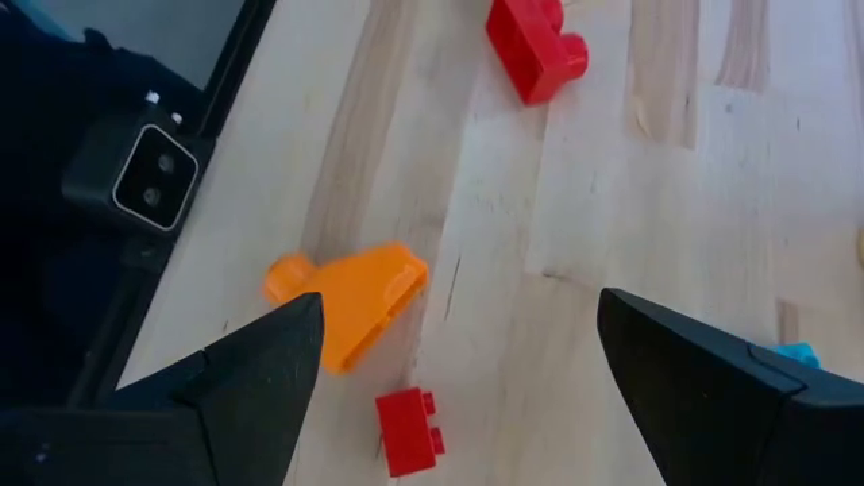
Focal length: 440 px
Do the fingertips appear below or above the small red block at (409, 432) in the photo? Above.
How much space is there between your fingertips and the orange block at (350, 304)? 9.9 cm.
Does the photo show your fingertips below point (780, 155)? Yes.
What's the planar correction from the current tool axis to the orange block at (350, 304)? 4.6 cm left / 4.0 cm down.
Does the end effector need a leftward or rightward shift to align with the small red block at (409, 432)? Left.
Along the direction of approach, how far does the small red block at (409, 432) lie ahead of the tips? 4.6 cm.
